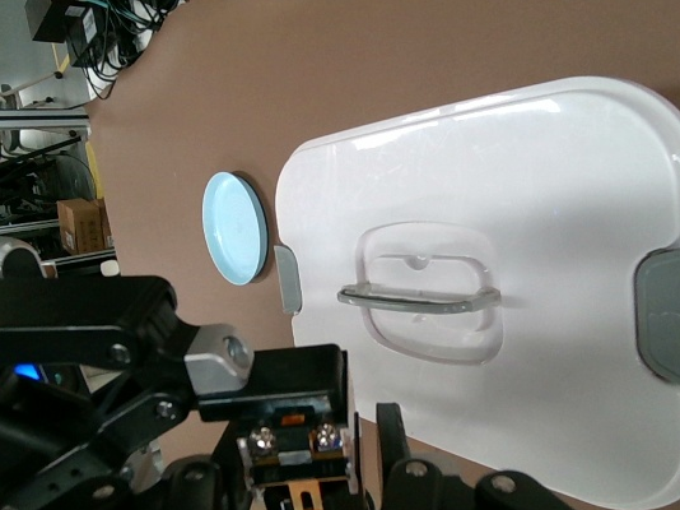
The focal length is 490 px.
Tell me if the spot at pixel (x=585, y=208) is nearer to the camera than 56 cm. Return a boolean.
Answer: true
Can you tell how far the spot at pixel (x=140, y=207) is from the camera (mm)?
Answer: 1156 mm
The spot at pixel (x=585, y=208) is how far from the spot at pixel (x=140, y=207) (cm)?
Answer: 108.7 cm
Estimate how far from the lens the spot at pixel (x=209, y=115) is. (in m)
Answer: 0.832 m
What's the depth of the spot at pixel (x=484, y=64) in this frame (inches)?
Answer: 17.3 in
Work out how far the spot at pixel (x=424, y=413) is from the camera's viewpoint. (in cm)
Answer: 36.6 cm
